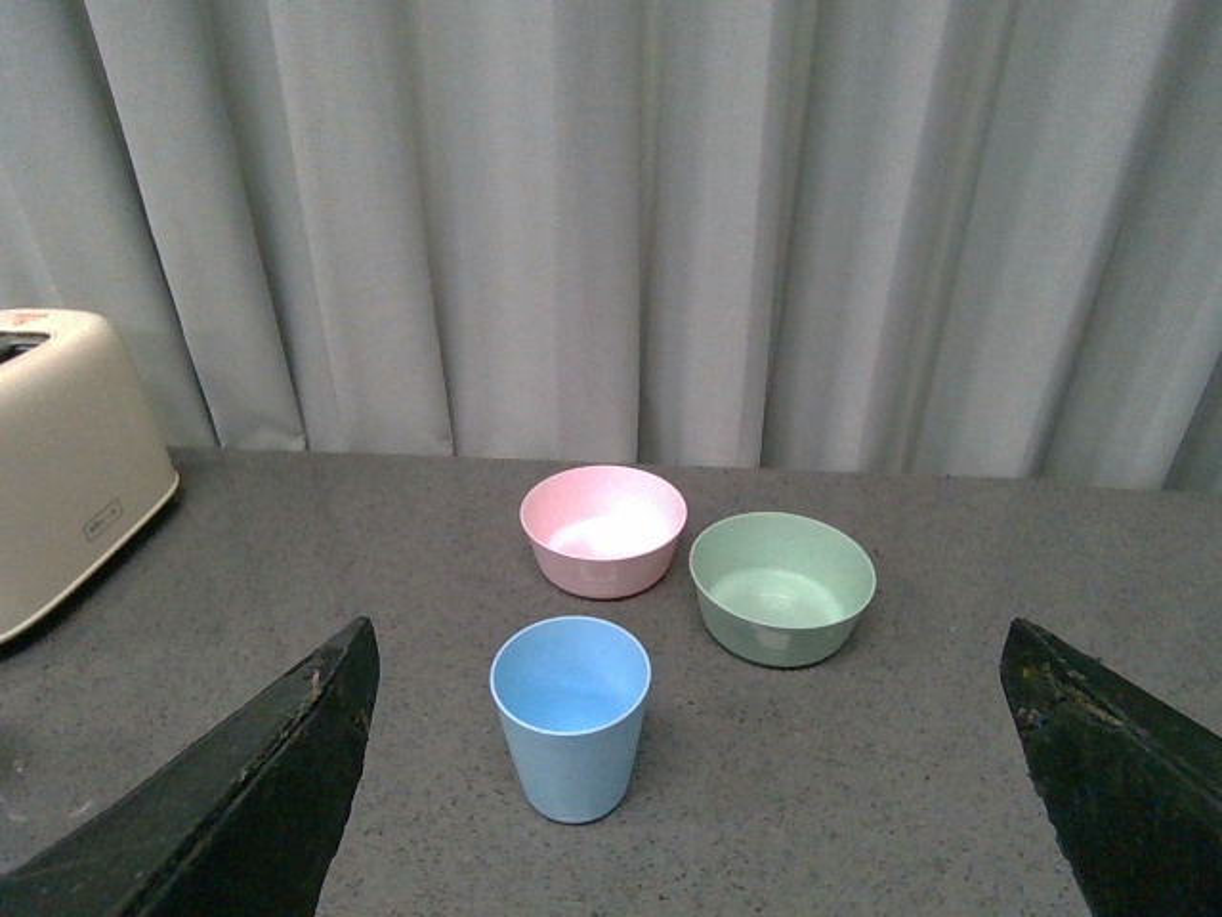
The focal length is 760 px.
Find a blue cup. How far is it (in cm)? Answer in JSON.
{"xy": [569, 677], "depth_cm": 41.4}
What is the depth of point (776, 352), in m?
0.674
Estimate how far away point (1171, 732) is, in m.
0.076
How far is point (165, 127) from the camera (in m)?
0.548
